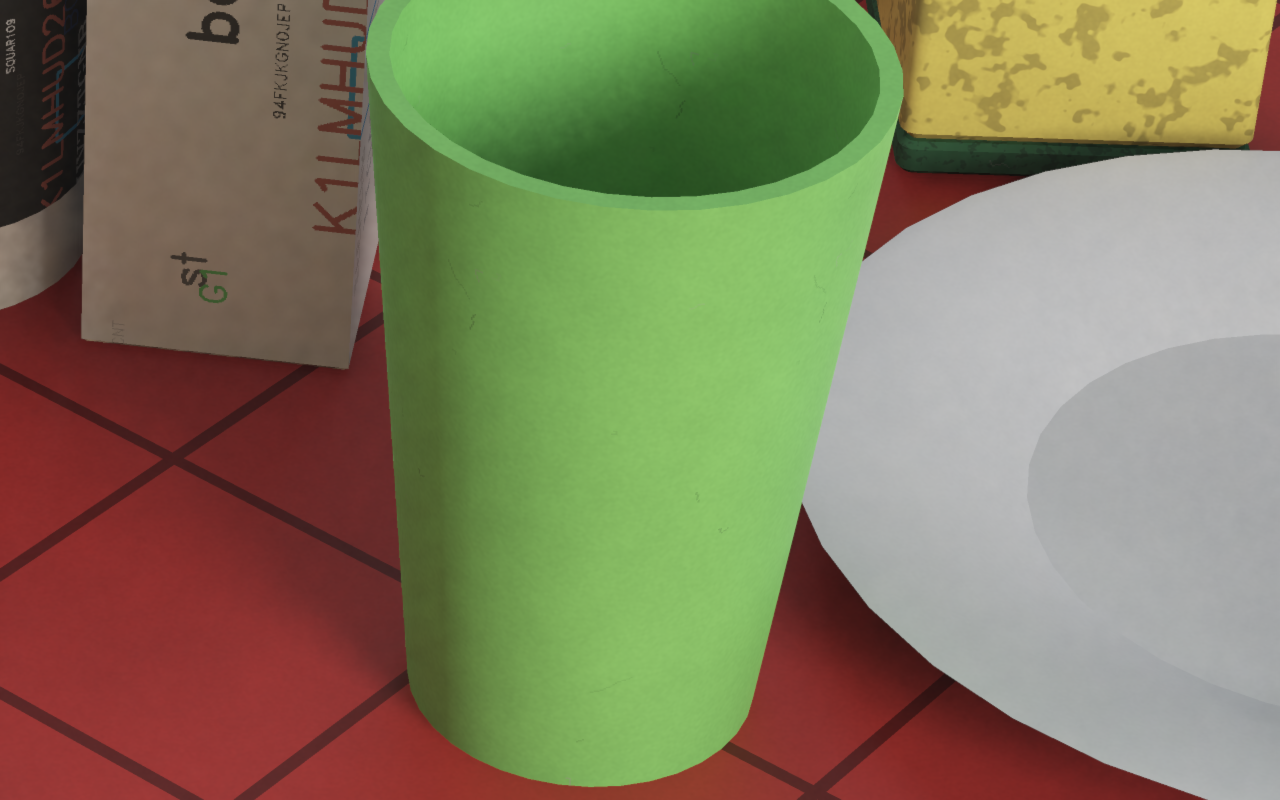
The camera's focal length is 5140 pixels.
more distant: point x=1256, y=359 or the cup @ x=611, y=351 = point x=1256, y=359
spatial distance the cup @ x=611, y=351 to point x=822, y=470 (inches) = 3.8
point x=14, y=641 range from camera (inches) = 28.0
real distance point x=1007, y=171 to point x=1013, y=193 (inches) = 1.2
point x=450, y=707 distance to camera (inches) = 27.4
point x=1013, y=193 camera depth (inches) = 31.5
